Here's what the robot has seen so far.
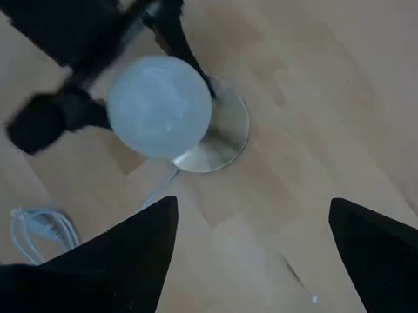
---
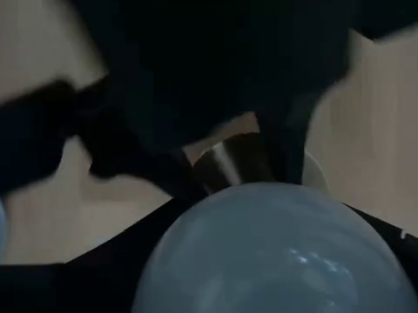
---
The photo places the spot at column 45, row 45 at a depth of 0.207 meters.
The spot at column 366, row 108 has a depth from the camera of 0.182 meters.
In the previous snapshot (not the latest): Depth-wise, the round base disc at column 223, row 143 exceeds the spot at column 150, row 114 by 0.133 meters.
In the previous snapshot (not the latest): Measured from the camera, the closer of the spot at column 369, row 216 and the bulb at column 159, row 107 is the spot at column 369, row 216.
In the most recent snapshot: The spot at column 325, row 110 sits 0.186 meters from the camera.
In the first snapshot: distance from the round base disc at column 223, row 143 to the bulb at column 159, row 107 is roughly 0.141 meters
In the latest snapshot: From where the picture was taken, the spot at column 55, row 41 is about 0.206 meters away.
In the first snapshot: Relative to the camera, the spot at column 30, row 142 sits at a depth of 0.220 meters.
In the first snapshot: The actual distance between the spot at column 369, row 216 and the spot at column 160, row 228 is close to 0.063 meters.
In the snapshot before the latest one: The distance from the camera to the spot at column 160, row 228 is 0.087 meters.
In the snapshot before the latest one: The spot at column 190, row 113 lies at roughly 0.161 meters from the camera.
